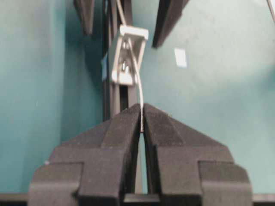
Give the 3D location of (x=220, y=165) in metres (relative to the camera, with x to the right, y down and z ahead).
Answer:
(0.020, 0.015, 0.063)

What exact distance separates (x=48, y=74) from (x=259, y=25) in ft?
0.790

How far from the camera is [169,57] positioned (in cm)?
25.2

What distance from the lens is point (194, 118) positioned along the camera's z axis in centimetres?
15.2

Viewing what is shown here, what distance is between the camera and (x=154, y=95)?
23.2 cm

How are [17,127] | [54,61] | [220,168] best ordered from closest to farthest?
[220,168] < [17,127] < [54,61]

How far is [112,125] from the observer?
9.5 centimetres

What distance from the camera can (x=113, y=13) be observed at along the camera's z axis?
8.00 inches

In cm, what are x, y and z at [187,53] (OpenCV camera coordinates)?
(5.2, -4.5, 26.1)

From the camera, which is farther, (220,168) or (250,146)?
(250,146)

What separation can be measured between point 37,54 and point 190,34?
0.148 meters

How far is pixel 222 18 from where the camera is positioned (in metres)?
0.295

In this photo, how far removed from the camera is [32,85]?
0.202m

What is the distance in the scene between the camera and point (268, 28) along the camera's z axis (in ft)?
1.025

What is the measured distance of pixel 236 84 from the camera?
0.871 ft

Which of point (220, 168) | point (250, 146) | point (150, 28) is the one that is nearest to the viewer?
point (220, 168)

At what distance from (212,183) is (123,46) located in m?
0.137

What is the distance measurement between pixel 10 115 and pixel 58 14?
0.316 feet

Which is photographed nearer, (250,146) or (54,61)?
(250,146)

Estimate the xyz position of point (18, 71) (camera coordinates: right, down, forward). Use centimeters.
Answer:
(-8.5, -2.2, 20.3)

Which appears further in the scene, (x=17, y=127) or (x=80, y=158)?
(x=17, y=127)

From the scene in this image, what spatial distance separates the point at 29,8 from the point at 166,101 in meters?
0.139

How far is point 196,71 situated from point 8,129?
0.168 metres
